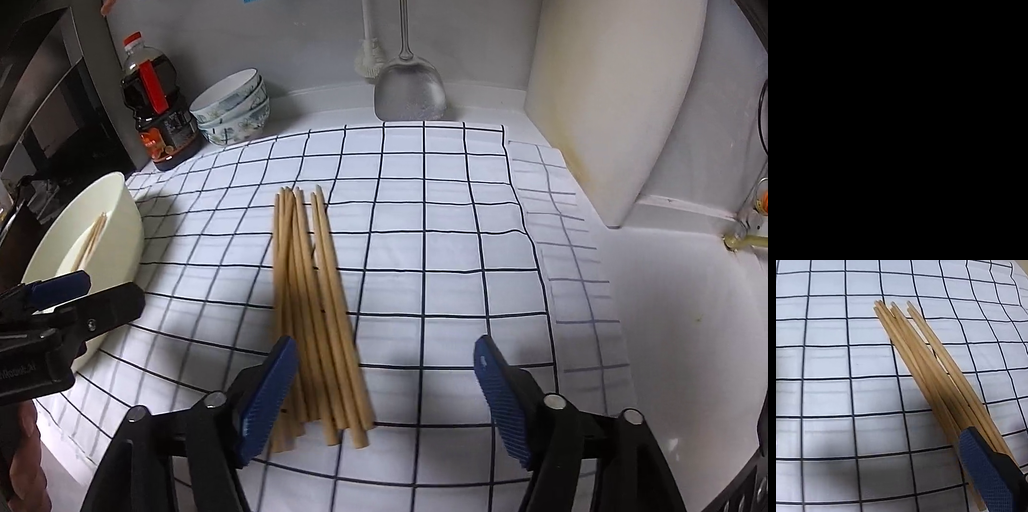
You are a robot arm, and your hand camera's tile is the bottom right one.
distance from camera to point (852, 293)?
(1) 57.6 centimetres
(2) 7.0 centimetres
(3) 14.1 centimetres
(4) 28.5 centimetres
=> 4
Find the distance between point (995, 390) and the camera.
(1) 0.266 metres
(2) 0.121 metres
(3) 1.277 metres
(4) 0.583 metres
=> 1
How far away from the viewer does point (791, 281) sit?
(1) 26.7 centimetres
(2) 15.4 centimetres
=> 1
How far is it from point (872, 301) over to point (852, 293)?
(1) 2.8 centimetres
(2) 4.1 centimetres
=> 1
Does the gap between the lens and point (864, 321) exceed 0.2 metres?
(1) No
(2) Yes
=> 2
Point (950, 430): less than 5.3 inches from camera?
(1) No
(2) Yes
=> 1
